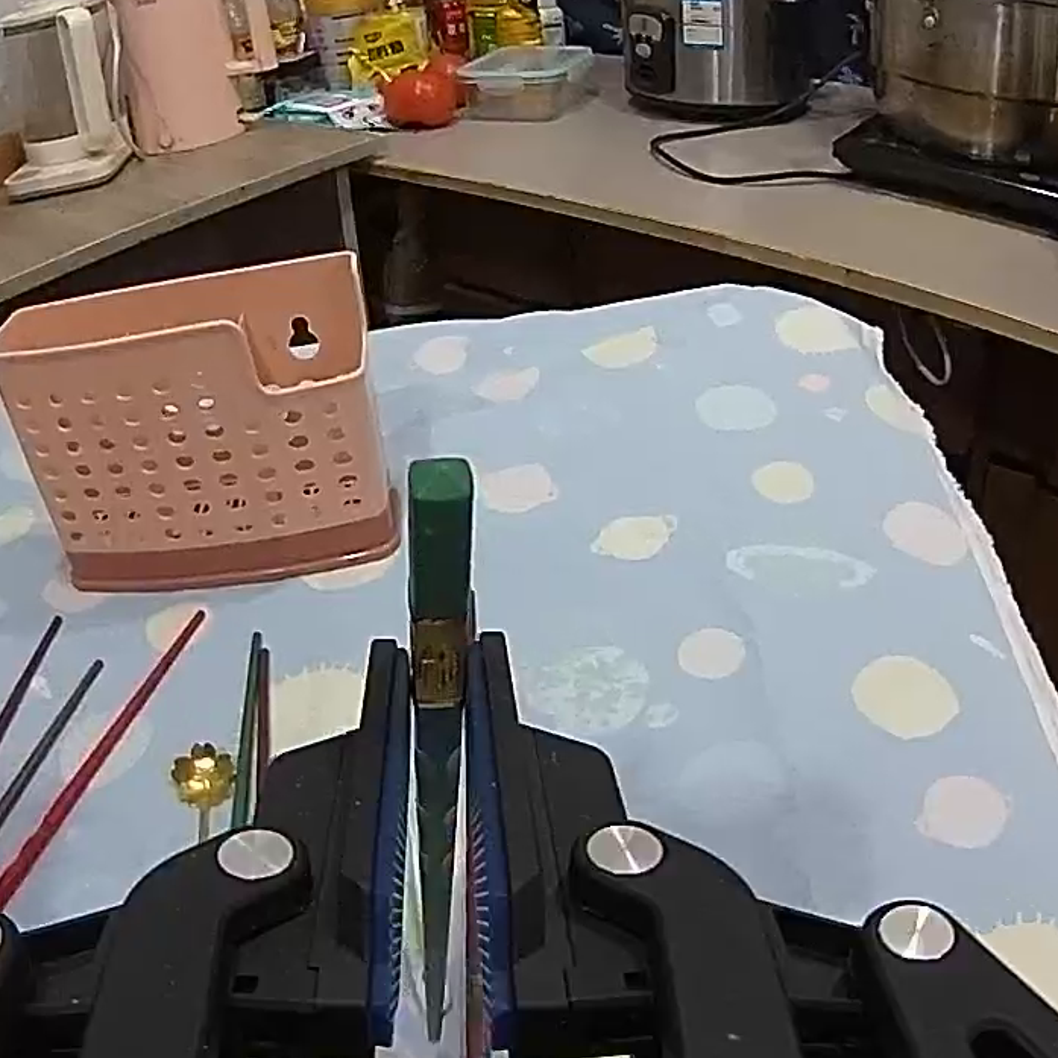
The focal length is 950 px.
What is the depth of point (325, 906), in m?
0.071
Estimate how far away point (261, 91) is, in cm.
120.8
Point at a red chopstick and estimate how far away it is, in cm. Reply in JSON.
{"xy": [67, 799], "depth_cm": 36.9}
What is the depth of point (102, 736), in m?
0.399
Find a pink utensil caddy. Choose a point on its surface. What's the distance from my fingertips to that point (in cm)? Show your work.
Where the fingertips would meet: at (449, 699), depth ≈ 12.9 cm
Pink utensil caddy: at (193, 422), depth ≈ 43.9 cm
Ahead = object depth − fingertip depth = 43.9 − 12.9 = 31.0 cm
Right of the fingertips ≈ -11.9 cm
Down from the fingertips ≈ -4.5 cm
Straight-line distance = √(ahead² + right² + down²) = √(31.0² + (-11.9)² + (-4.5)²) = 33.5 cm
